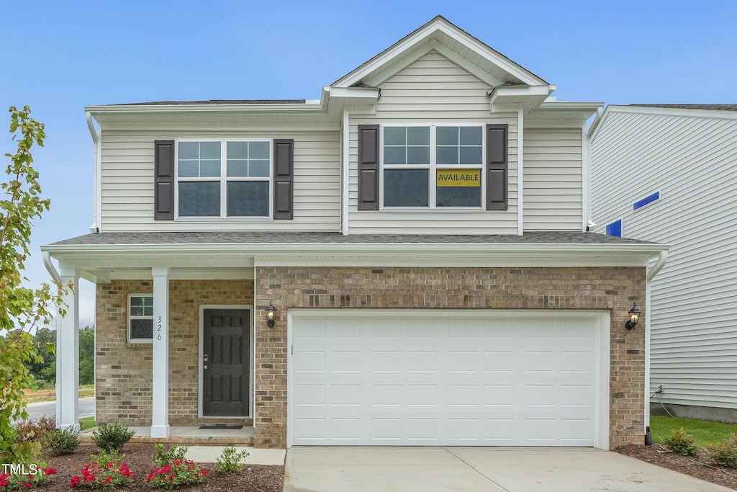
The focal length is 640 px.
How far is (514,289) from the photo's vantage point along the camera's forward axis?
972 cm

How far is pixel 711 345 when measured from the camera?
13.7 m

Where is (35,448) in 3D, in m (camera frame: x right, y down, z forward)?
(-2.76, 1.68, 5.29)

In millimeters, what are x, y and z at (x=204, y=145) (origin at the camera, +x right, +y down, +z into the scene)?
(-2926, -1793, 11336)

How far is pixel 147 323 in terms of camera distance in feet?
37.3

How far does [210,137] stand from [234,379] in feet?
14.3

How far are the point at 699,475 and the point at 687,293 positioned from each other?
751 centimetres

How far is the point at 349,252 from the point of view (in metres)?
9.43

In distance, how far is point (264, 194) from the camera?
37.0 ft

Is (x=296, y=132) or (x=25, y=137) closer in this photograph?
(x=25, y=137)

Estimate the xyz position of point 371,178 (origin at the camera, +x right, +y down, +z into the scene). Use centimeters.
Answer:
(4, -113, 1061)

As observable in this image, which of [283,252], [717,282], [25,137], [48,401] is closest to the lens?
[25,137]

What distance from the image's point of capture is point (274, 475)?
7.51 m

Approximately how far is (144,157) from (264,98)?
2.86 metres

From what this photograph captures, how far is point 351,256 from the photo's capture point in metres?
9.52

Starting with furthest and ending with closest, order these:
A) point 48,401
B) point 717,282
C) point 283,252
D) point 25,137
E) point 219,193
point 48,401 → point 717,282 → point 219,193 → point 283,252 → point 25,137

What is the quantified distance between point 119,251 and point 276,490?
15.0 feet

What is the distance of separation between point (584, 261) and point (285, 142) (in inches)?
215

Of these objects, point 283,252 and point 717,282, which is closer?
point 283,252

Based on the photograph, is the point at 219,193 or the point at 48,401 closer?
the point at 219,193

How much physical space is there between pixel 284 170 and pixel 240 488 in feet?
19.4

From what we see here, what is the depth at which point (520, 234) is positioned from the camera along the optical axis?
10586 millimetres

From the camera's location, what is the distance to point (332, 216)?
11.3 metres
